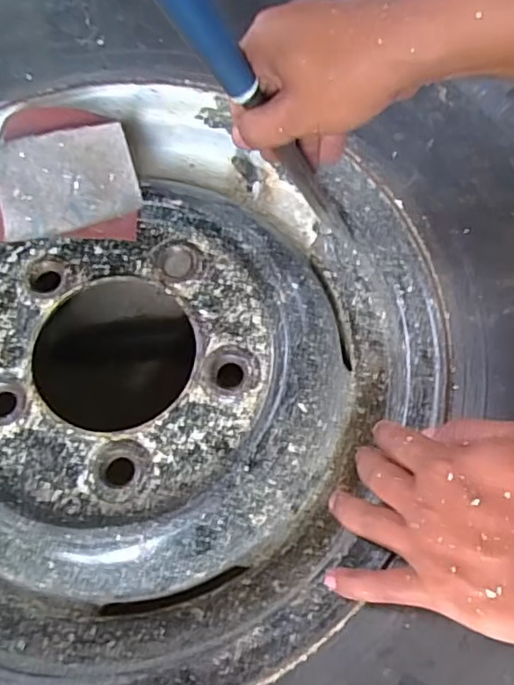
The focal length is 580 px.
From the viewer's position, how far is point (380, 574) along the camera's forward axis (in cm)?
30.4

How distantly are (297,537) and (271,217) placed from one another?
25.2 cm

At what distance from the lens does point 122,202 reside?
1.393 feet

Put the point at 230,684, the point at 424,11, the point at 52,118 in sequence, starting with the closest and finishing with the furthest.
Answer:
1. the point at 424,11
2. the point at 230,684
3. the point at 52,118

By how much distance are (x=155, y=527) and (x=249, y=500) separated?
0.058m

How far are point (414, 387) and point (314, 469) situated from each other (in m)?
0.086

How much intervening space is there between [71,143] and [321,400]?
0.849 feet

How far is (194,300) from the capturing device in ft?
1.393

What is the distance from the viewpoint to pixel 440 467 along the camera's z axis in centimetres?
29.6

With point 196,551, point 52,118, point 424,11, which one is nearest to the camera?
point 424,11

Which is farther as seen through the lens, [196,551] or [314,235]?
[314,235]

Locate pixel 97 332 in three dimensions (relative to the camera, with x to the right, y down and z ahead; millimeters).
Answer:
(-155, -10, 565)

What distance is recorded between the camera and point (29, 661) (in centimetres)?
34.6

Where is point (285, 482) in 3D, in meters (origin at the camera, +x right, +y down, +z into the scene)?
(0.019, 0.090, 0.369)

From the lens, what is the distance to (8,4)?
46.4cm

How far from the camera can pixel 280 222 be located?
18.73 inches

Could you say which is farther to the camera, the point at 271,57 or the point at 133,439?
the point at 133,439

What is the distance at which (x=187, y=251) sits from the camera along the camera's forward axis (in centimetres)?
43.8

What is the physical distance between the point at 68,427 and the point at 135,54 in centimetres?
29.6

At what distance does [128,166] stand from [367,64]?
207 mm

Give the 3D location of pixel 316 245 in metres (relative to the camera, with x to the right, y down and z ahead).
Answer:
(0.048, -0.077, 0.464)

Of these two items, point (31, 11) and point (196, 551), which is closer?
point (196, 551)

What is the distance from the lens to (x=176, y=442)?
1.263 feet
